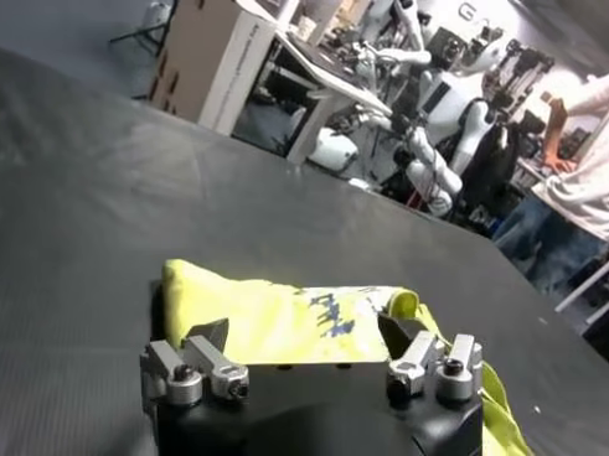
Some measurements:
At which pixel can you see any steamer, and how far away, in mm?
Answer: not in the image
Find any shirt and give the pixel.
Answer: column 278, row 316
